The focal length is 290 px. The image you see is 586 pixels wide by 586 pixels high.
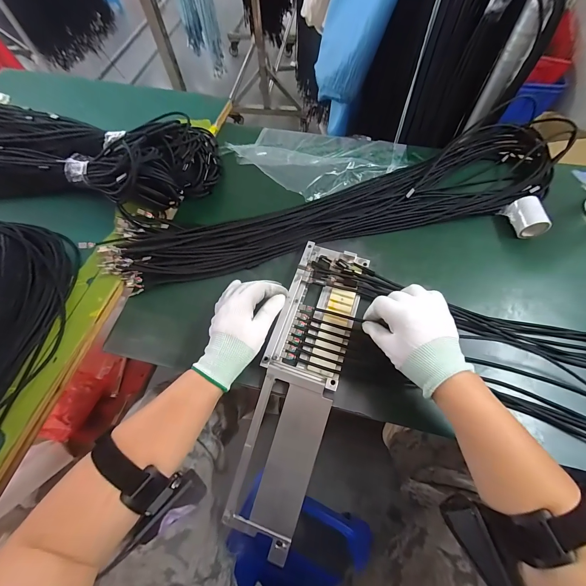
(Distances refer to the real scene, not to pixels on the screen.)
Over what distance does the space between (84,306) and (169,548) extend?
0.321 meters

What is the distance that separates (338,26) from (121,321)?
0.808 m

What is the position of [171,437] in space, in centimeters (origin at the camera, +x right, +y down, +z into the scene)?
(-12.3, 14.7, 29.1)

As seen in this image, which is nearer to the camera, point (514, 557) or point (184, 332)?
point (514, 557)

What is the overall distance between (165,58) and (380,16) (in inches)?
33.67

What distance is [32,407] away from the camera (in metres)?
0.346

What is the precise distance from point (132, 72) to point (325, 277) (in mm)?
2484

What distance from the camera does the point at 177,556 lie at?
12.91 inches

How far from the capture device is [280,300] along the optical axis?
0.369 meters

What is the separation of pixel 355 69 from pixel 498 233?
1.665 feet

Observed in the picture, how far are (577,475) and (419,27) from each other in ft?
3.018

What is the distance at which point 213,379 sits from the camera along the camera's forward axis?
1.029 feet

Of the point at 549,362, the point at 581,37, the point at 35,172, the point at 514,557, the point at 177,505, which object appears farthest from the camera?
the point at 581,37

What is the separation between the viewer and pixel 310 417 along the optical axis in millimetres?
347

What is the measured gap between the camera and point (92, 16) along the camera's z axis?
1.717m

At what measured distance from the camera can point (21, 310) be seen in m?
0.380

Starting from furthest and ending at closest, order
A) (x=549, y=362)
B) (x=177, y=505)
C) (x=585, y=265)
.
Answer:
1. (x=585, y=265)
2. (x=549, y=362)
3. (x=177, y=505)

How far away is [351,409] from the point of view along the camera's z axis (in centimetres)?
35.6

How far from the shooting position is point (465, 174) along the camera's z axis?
523 millimetres

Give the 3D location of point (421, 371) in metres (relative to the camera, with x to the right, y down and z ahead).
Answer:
(0.129, 0.079, 0.287)

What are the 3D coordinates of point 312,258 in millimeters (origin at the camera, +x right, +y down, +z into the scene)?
(30, -53, 436)

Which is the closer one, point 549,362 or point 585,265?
point 549,362

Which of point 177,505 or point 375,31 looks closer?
point 177,505
